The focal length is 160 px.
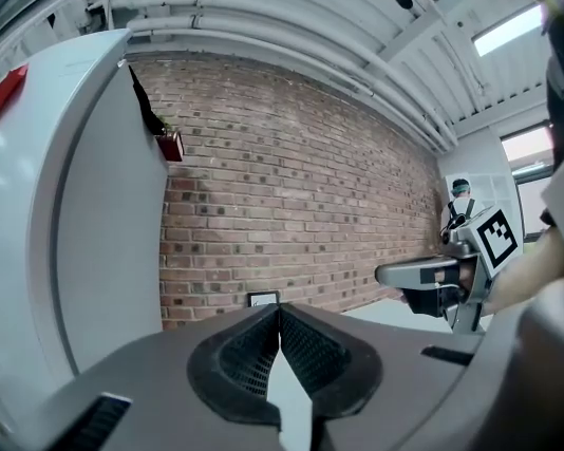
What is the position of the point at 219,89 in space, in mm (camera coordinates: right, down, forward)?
(-379, -841, 772)

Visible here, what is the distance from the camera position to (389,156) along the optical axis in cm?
131.3

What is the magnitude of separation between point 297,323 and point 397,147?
204.3 cm

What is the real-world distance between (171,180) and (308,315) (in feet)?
2.643

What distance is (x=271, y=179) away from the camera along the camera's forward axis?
0.825 metres

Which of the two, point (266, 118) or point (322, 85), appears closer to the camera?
point (266, 118)

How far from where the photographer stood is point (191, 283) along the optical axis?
0.624 metres

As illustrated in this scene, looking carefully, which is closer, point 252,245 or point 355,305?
point 252,245

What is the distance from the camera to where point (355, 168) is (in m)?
1.084

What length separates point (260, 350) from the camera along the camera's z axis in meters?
0.076

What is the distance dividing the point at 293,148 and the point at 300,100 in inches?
17.81

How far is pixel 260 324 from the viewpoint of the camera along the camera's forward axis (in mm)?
79

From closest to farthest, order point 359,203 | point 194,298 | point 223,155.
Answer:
point 194,298 < point 223,155 < point 359,203

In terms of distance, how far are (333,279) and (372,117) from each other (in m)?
1.585

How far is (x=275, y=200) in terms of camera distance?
817 millimetres

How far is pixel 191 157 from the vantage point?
0.682 metres

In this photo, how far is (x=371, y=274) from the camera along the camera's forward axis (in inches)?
40.46

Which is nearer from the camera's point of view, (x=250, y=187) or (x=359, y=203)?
(x=250, y=187)

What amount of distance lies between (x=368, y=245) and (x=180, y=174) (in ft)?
3.953

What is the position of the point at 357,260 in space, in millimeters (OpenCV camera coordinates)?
(498, 228, 987)

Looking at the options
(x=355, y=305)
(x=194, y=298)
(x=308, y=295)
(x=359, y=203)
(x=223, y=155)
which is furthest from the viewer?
(x=359, y=203)

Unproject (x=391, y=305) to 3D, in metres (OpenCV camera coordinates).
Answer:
(0.750, 0.545, 0.905)

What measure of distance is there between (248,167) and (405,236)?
1.425m
